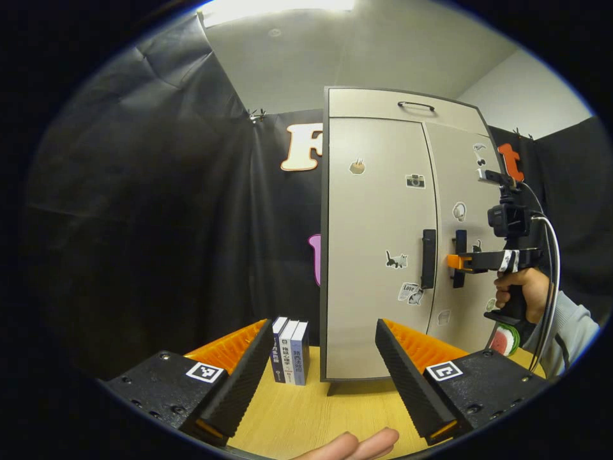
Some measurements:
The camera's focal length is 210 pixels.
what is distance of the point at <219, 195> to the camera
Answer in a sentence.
The distance from the camera to the point at <219, 195> is 76.8 cm.
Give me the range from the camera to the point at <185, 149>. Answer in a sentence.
The camera depth at the point at <185, 149> is 49.2 cm.
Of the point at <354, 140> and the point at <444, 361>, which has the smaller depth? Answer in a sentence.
Of the two, the point at <354, 140> and the point at <444, 361>, the one nearest the camera is the point at <444, 361>.
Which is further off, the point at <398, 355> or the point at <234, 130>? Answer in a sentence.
For the point at <398, 355> versus the point at <234, 130>, the deeper object is the point at <234, 130>.
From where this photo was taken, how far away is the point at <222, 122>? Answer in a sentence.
The estimated depth of the point at <222, 122> from the camera is 66.8 cm.
